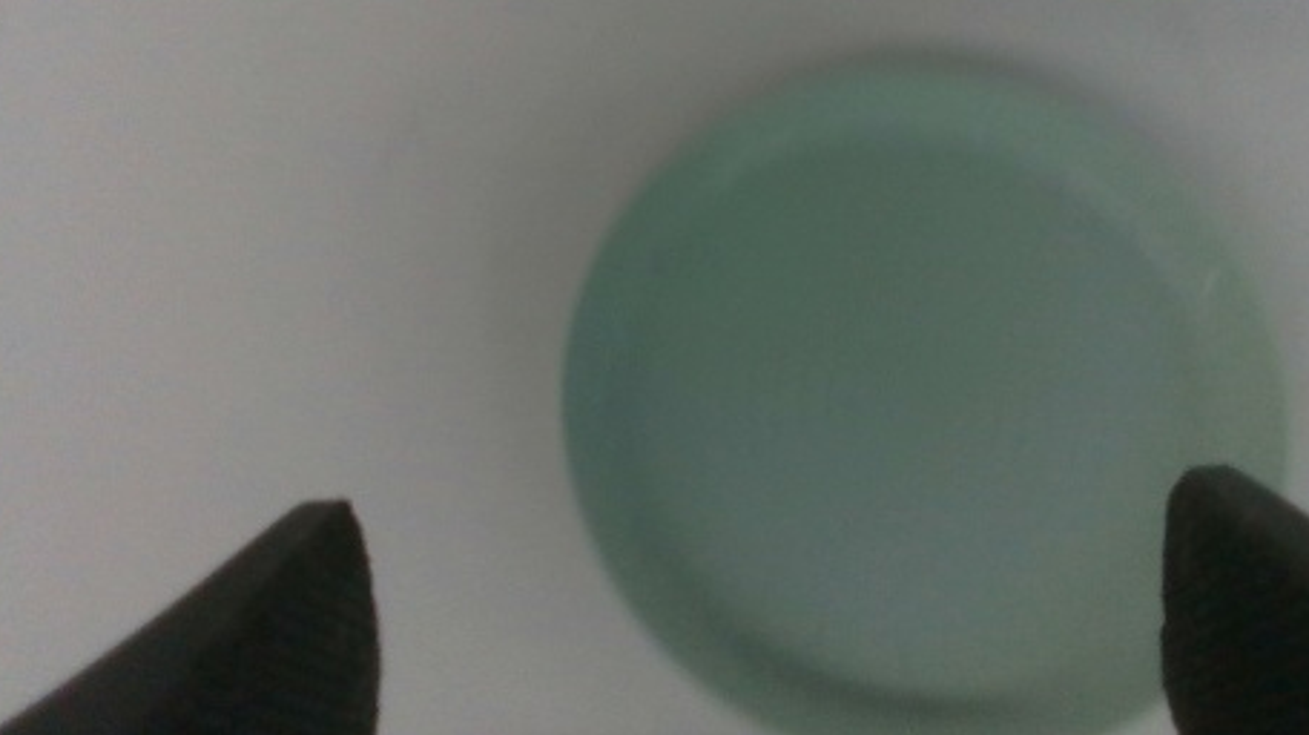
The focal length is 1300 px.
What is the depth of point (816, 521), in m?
0.342
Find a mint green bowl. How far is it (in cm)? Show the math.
Pixel: (925, 403)
Edges: (741, 708), (1089, 106)
Apparent span = sqrt((1089 - 741)^2 + (708 - 106)^2) = 695 px
Physical span: about 19.6 cm
Depth = focal length * physical span / apparent span = 1300 * 19.6 / 695 = 36.7 cm
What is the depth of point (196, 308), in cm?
35.1
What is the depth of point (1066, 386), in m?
0.357
